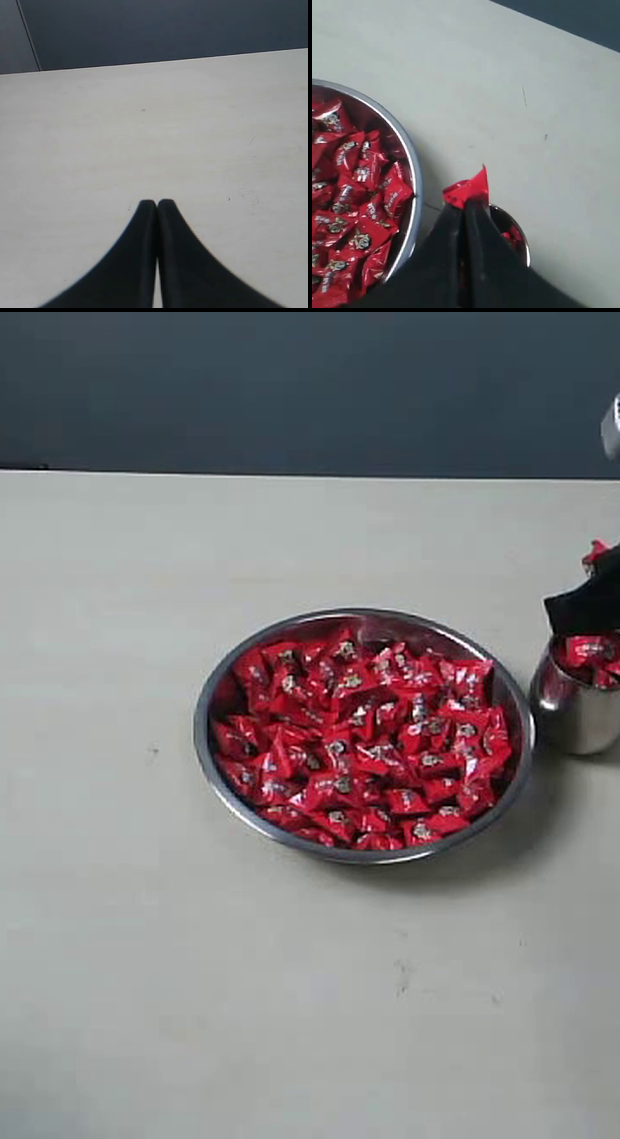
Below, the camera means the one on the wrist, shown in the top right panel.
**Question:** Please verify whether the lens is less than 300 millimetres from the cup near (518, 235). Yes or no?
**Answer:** Yes.

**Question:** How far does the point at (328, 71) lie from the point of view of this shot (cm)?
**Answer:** About 34.4 centimetres.

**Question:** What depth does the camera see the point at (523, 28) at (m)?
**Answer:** 0.419 metres or so.

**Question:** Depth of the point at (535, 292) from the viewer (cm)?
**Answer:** Roughly 6.5 centimetres from the viewpoint.

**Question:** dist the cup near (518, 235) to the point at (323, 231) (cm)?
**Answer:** 14.7 centimetres or so.

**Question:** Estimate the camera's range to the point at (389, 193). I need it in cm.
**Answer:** Somewhere near 26.1 centimetres.

